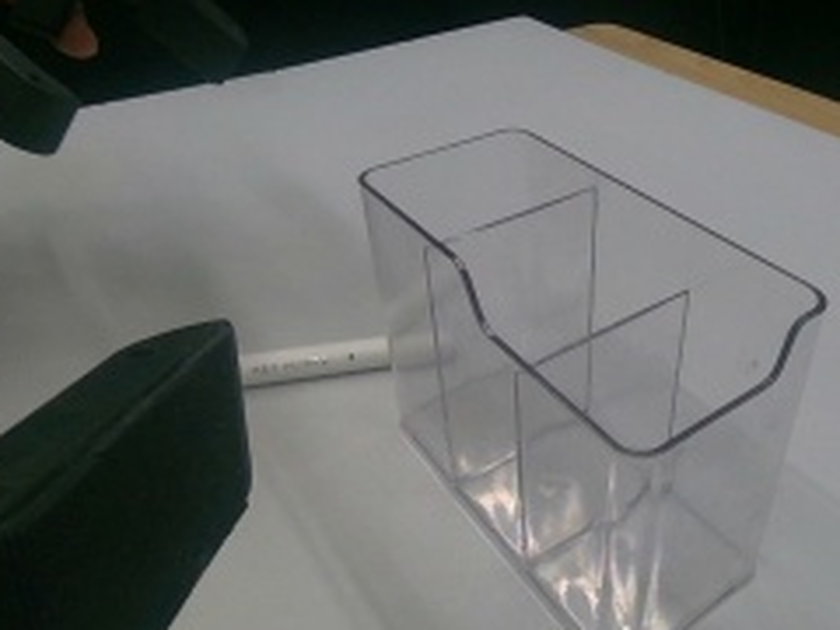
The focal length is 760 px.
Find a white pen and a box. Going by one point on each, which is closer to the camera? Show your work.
White pen: pixel (341, 358), depth ≈ 30.3 cm
Box: pixel (600, 334), depth ≈ 19.8 cm
Depths: 19.8 < 30.3
Closer: box
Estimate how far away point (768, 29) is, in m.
1.81
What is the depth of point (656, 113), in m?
0.54
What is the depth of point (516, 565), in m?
0.23
